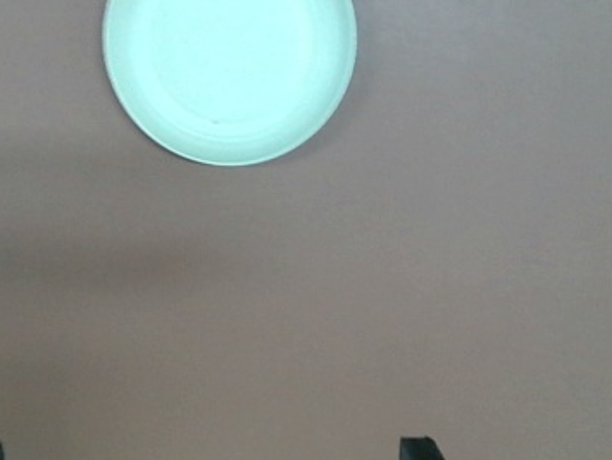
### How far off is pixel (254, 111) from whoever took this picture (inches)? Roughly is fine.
About 25 in.

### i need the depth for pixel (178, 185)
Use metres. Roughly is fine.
About 0.64 m.

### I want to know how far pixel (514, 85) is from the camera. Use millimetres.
About 643 mm.

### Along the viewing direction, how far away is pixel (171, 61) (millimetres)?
About 607 mm.

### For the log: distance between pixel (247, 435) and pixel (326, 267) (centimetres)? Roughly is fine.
About 20 cm.

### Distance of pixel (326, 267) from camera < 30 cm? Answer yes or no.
No.

